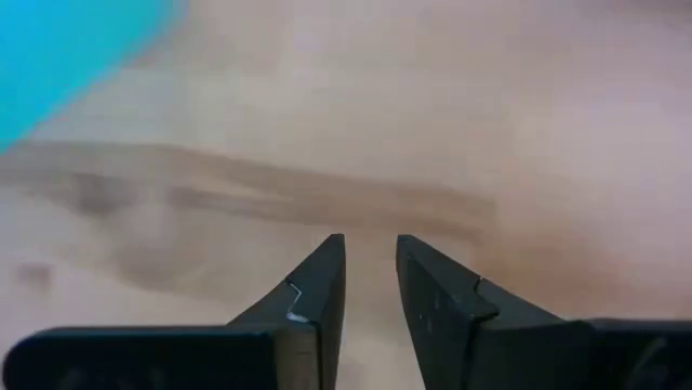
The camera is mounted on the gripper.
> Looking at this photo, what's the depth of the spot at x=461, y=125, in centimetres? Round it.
Roughly 12 centimetres from the viewpoint.
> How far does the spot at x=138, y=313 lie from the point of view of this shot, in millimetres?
Its depth is about 147 millimetres.
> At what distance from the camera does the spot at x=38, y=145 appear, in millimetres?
Roughly 154 millimetres from the viewpoint.
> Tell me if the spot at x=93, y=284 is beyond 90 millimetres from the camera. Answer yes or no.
Yes.
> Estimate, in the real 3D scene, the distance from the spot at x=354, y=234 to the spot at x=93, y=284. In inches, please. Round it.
Around 5 inches.
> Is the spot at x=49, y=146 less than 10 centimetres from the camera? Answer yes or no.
No.
